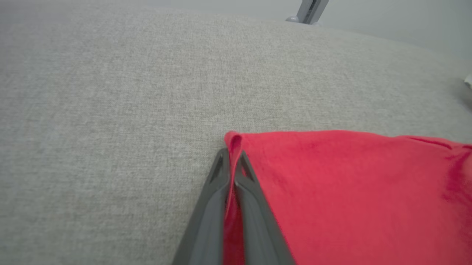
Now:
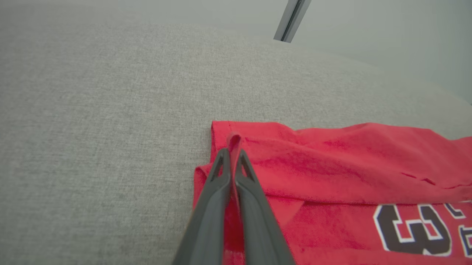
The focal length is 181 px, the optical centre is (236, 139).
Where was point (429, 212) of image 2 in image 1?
out of view
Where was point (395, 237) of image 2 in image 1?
out of view
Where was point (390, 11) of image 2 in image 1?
out of view
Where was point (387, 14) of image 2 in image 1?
out of view
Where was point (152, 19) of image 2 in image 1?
[126, 18]
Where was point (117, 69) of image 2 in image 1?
[54, 155]
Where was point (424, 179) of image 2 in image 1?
out of view
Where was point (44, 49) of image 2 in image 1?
out of view
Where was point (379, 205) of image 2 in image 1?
out of view
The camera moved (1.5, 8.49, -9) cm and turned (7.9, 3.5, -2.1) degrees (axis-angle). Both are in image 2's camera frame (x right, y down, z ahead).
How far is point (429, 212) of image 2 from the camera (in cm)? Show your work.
Match in image 1: out of view, so can't triangulate
Depth ≈ 15.2 cm
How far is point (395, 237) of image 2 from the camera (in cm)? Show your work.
Match in image 1: out of view, so can't triangulate
Depth ≈ 13.3 cm
